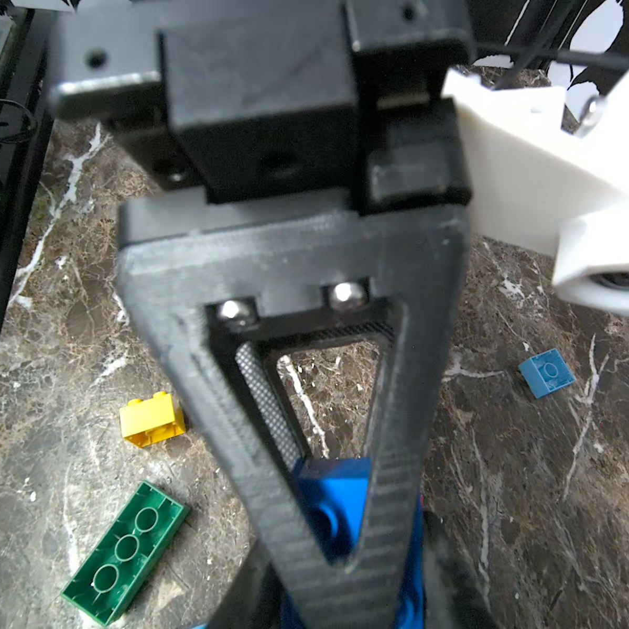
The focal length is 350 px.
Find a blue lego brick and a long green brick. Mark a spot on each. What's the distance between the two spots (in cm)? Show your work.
Blue lego brick: pixel (546, 372), depth ≈ 31.5 cm
Long green brick: pixel (102, 588), depth ≈ 20.2 cm
Gap in the image plane ≈ 33.4 cm
Depth gap = 31.5 − 20.2 = 11.3 cm
Distance = √(gap in the image plane² + depth gap²) = √(33.4² + 11.3²) = 35.3 cm
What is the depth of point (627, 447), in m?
0.32
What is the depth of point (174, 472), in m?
0.25
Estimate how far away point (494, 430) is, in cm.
30.6
